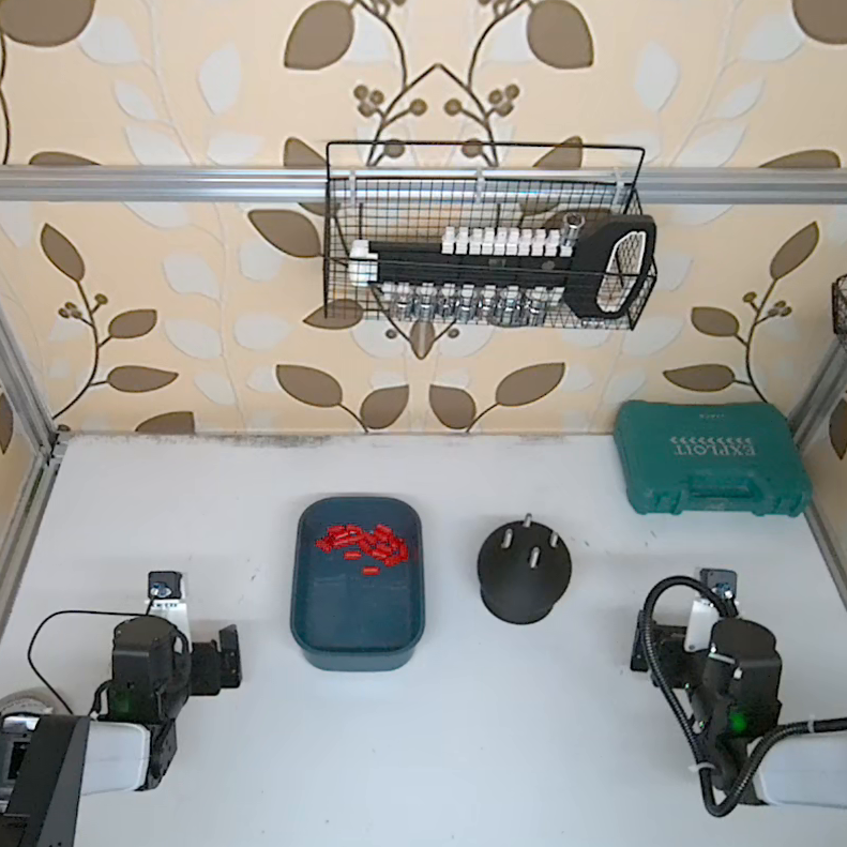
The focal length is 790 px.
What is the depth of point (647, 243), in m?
0.831
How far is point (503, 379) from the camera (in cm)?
118.6
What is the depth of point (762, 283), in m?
1.062
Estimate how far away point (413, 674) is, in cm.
97.7
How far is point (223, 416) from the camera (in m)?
1.236
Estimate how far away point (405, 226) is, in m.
0.963
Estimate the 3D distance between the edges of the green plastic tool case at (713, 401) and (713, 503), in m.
0.164
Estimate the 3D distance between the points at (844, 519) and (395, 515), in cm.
68.4
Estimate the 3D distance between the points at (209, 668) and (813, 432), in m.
0.980
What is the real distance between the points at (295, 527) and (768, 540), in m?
0.665
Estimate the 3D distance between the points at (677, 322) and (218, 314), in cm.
64.1
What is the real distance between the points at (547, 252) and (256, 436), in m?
0.565
